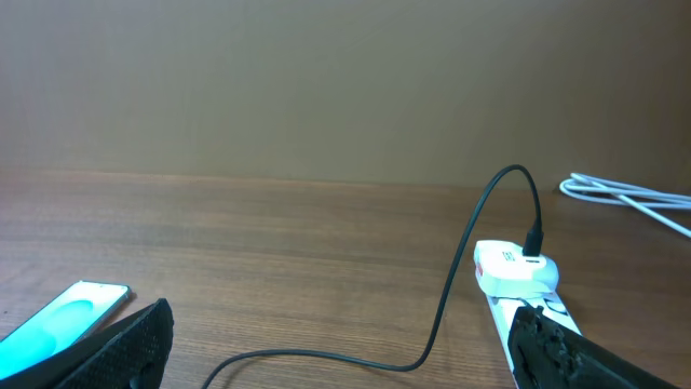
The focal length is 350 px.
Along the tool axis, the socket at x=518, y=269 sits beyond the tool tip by 195mm.
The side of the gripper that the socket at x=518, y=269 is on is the right.
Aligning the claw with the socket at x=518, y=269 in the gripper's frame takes 163mm right and 128mm down.
